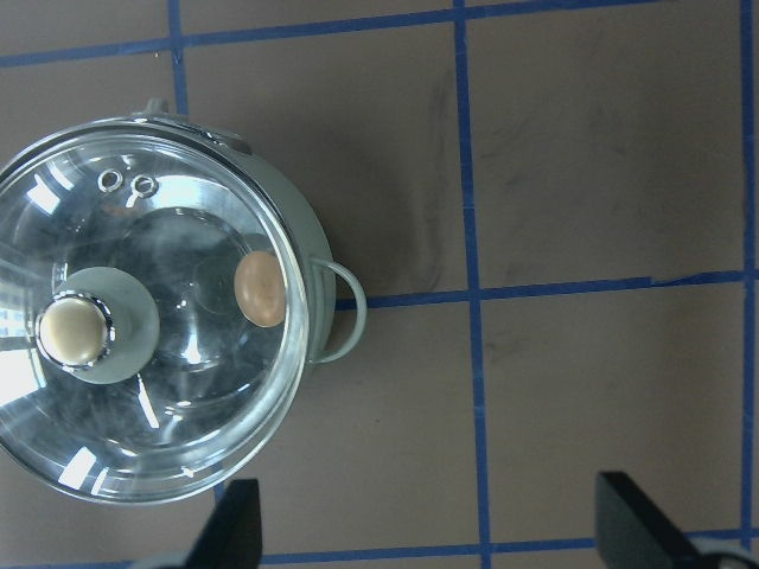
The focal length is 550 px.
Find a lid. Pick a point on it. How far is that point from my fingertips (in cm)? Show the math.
Where the fingertips would meet: at (423, 486), depth ~ 16.0 cm
Lid: at (154, 311), depth ~ 32.5 cm
Ahead = object depth - fingertip depth = 32.5 - 16.0 = 16.5 cm
Right of the fingertips ~ -14.8 cm
Down from the fingertips ~ -4.2 cm
Distance = sqrt(ahead**2 + right**2 + down**2) = sqrt(16.5**2 + (-14.8)**2 + (-4.2)**2) = 22.6 cm
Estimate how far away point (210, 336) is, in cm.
43.9
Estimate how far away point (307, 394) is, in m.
0.497
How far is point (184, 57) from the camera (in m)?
0.470
